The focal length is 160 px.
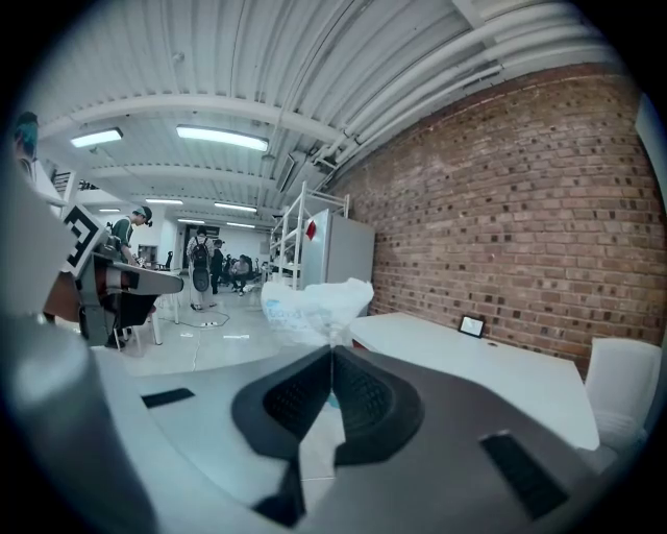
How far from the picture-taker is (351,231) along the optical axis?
134.0cm

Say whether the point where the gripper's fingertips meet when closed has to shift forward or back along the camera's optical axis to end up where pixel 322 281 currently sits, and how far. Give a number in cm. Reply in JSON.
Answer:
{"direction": "forward", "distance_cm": 110.9}

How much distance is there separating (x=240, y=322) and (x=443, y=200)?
311.0cm

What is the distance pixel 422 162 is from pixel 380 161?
0.593 metres

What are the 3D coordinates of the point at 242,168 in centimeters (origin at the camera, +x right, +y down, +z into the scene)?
(-197.5, -213.1, 269.8)

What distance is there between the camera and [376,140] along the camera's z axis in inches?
60.56

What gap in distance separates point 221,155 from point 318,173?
6.394ft

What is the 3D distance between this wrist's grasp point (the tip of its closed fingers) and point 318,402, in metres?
0.040

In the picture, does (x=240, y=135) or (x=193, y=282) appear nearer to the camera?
(x=240, y=135)

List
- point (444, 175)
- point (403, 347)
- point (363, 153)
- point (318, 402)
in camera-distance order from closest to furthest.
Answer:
1. point (318, 402)
2. point (403, 347)
3. point (444, 175)
4. point (363, 153)

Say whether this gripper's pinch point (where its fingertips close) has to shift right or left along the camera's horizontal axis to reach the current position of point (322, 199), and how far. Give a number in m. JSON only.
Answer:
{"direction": "left", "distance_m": 0.154}

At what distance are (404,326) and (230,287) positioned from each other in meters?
4.821

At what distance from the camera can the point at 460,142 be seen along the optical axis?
2.624ft

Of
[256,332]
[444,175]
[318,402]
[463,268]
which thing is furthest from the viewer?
[256,332]

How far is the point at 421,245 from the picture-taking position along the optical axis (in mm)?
1134

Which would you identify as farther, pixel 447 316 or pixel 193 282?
pixel 193 282

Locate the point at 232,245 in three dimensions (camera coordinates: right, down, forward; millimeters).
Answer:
(-3077, -714, 4187)

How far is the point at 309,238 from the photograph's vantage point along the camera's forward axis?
148.4 centimetres

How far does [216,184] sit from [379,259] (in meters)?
4.393

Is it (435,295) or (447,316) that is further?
(435,295)

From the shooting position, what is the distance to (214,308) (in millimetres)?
2719

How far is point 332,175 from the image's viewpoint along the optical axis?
93.05 inches

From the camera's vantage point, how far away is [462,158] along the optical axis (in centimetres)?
81.0

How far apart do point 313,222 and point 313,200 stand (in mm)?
611

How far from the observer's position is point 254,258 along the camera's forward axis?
436.9cm

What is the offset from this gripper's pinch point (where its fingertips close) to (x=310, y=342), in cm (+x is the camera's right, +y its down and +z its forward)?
(-1.4, 0.6, 1.4)

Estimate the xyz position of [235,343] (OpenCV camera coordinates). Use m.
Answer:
(-1.298, 0.952, 1.712)
